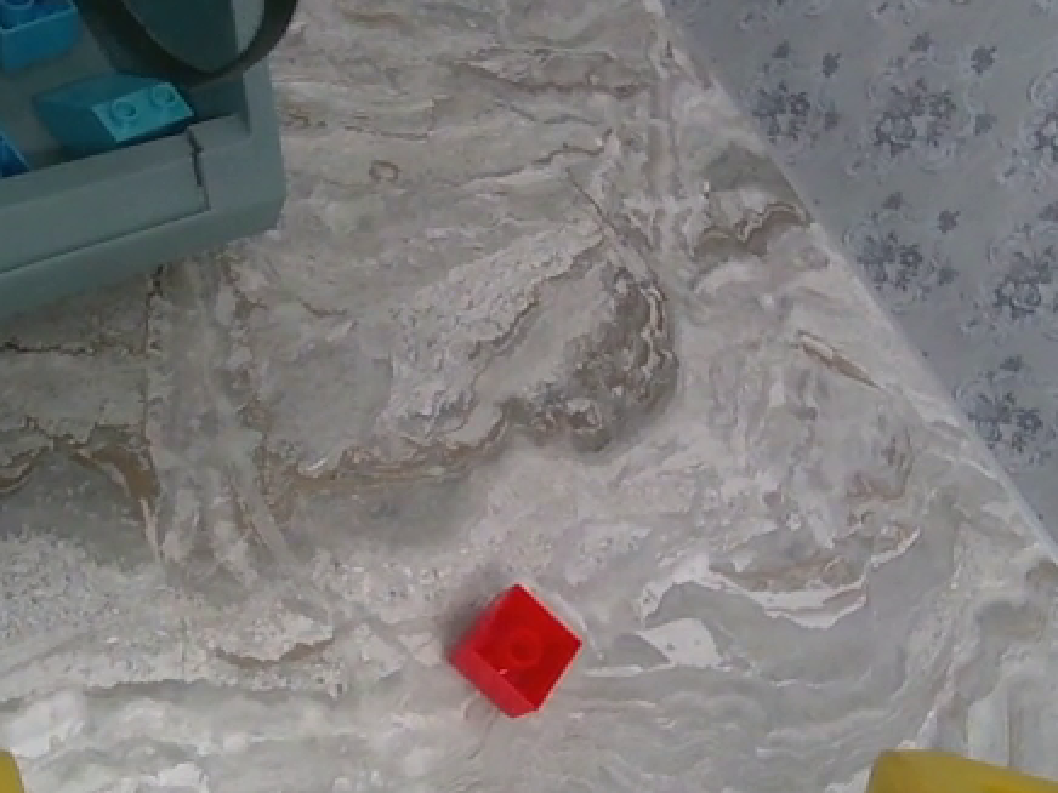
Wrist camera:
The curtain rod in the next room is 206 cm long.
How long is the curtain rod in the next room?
The curtain rod is 206 cm long.
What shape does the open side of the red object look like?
It looks roughly square.
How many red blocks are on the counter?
There is one red block on the counter.
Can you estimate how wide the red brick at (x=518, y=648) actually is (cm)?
3.5 cm
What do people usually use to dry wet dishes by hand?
A dish towel
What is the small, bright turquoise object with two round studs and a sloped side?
It is a toy building block.
